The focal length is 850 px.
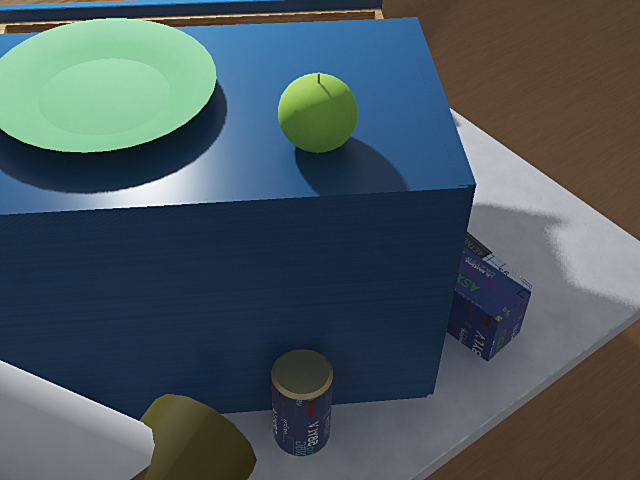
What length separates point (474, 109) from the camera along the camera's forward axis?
2.637m

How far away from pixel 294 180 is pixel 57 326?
291 millimetres

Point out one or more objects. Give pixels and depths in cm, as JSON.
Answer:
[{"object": "box", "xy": [486, 307], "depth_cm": 102.8}, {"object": "plate", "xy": [103, 85], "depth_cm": 88.1}]

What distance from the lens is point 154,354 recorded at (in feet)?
3.003

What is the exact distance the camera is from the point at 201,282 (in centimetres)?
84.2

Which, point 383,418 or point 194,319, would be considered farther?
point 383,418

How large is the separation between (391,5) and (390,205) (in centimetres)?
241.2

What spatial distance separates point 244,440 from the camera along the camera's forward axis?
0.459 m

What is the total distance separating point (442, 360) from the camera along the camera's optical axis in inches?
42.20

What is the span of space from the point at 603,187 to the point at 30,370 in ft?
6.145

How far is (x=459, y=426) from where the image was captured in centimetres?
100.5

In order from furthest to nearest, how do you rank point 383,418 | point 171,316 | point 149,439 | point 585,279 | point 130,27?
point 585,279
point 383,418
point 130,27
point 171,316
point 149,439

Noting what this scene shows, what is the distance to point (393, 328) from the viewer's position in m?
0.928

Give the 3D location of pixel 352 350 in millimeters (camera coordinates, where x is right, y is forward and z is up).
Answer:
(36, 949, -123)

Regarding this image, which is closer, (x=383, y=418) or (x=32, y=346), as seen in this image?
(x=32, y=346)

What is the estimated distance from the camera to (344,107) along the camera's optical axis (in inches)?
30.60

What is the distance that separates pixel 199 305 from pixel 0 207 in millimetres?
217

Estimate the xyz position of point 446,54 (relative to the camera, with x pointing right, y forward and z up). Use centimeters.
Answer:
(42.2, 284.6, 61.9)
